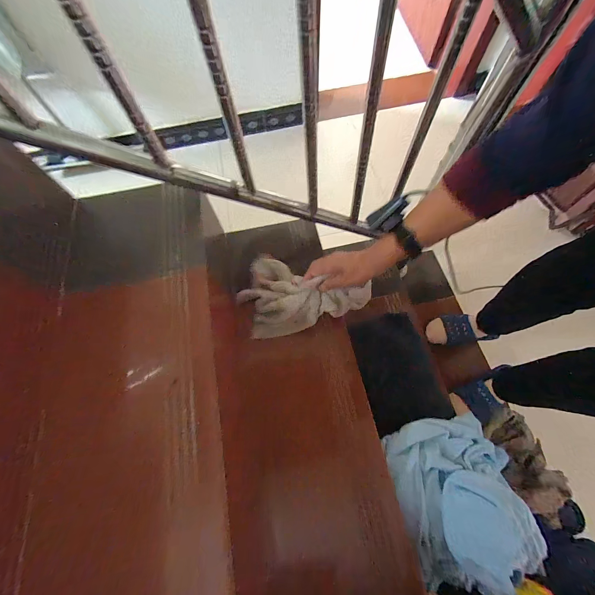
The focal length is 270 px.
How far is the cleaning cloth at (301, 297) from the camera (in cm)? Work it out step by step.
Edge pixels: (250, 268), (370, 299)
Real size ≈ 24.9 cm
Size in the image = √((370 − 250)² + (299 − 268)²) = 124 px
Distance from the camera = focal length × real size ÷ size in the image = 270 × 24.9 ÷ 124 = 54.2 cm
